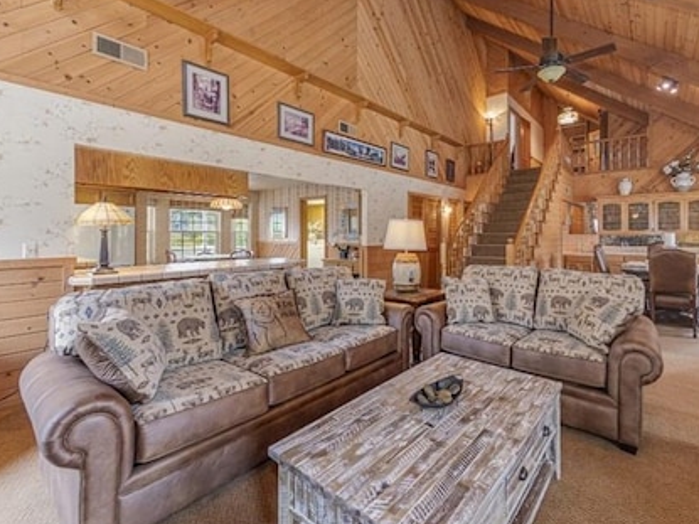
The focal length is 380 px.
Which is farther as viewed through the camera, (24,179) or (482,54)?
(482,54)

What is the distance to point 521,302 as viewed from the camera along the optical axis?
10.4 ft

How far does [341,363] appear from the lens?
2.77 meters

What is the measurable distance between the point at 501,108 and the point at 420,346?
24.9 ft

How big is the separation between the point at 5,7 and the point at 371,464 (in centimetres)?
397

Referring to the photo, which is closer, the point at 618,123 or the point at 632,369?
the point at 632,369

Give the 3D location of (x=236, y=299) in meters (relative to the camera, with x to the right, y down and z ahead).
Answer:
(-0.77, 0.24, 2.88)

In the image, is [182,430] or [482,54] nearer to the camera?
[182,430]

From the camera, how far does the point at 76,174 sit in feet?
11.4

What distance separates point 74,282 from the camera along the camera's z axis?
3.67 m

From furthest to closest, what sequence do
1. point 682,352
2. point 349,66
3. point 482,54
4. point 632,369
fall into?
point 482,54, point 349,66, point 682,352, point 632,369

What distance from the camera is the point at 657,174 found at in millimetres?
6922

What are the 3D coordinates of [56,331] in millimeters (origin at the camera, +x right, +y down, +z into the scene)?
(-1598, 361, 2403)

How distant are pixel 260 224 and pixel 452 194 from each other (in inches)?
171

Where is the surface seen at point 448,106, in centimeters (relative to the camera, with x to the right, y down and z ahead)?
(218, -335, 771)

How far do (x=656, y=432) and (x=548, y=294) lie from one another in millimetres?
1152

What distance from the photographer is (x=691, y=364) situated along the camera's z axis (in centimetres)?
356

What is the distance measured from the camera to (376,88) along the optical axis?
5.95 meters

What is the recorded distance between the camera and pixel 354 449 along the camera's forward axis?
156cm

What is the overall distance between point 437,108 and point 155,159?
5515 mm

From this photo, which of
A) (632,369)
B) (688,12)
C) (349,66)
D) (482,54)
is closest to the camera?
(632,369)

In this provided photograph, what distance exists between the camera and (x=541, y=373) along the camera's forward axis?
2620mm

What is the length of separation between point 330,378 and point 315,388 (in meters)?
0.13
